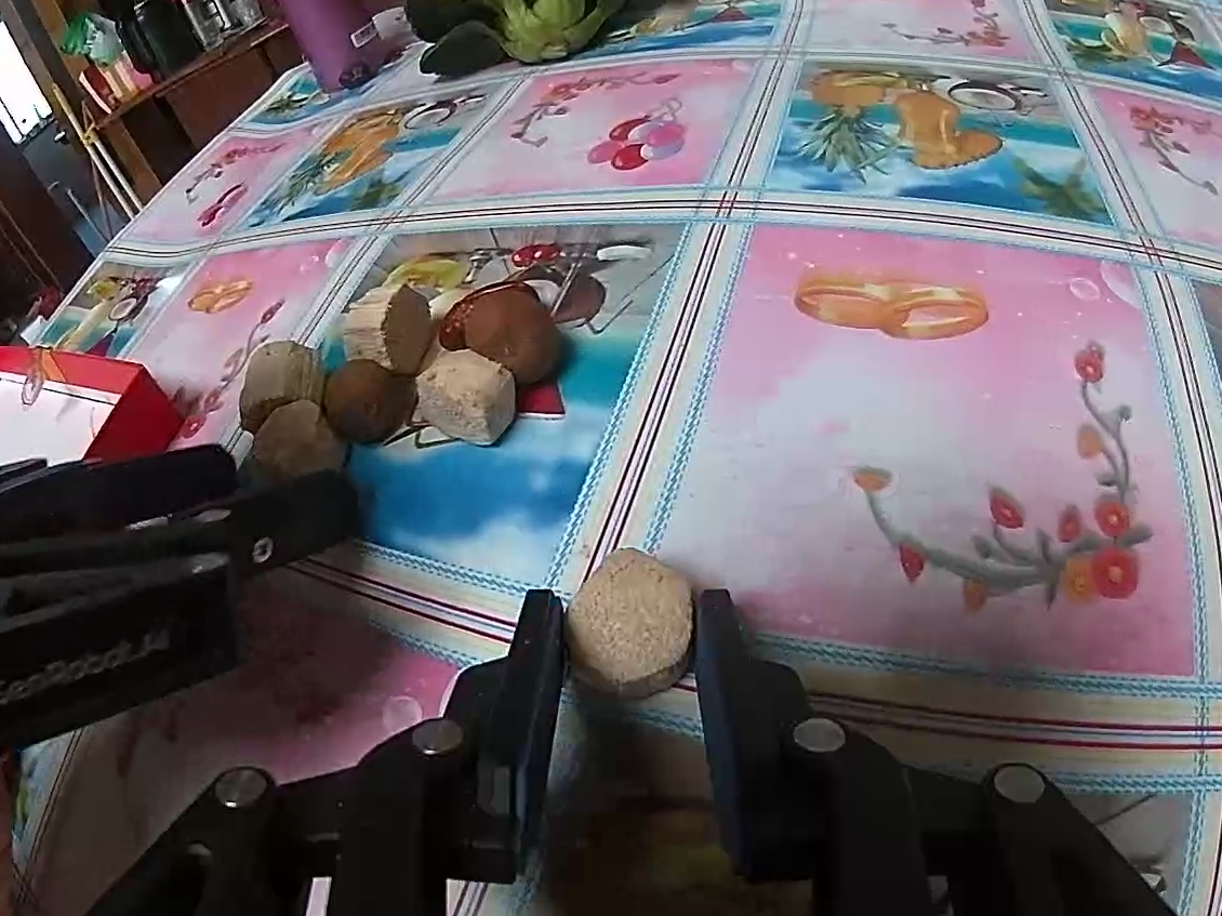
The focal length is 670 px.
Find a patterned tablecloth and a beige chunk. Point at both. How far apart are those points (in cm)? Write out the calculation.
Patterned tablecloth: at (960, 410), depth: about 14.6 cm
Beige chunk: at (633, 637), depth: about 11.5 cm
Difference in the image plane: about 8.9 cm
Depth difference = 14.6 - 11.5 = 3.1 cm
Total distance = sqrt(difference in the image plane^2 + depth difference^2) = sqrt(8.9^2 + 3.1^2) = 9.4 cm
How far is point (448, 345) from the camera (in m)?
0.192
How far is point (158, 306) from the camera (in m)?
0.296
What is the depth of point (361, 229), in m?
0.268
